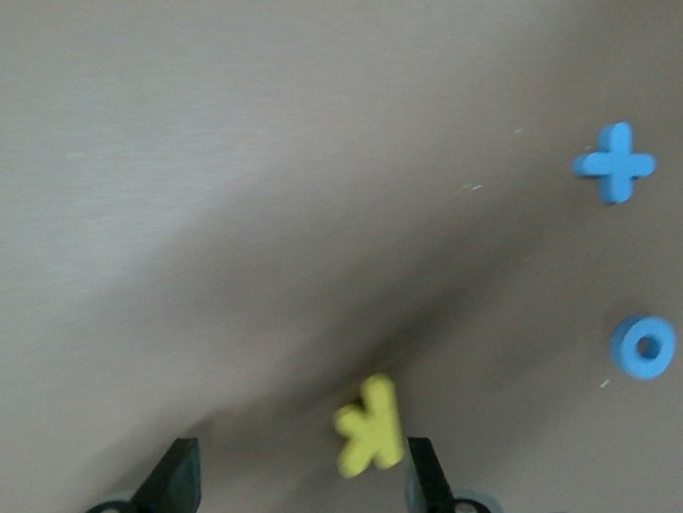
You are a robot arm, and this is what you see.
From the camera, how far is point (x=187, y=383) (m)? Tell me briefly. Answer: 0.18m, roughly.
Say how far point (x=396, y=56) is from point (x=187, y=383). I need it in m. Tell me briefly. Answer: Estimated: 0.14m.
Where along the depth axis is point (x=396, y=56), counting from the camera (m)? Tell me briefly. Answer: Looks like 0.19m.
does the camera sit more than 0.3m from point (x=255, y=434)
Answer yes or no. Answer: No.
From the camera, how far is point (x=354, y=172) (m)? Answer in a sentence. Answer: It's roughly 0.18m from the lens.
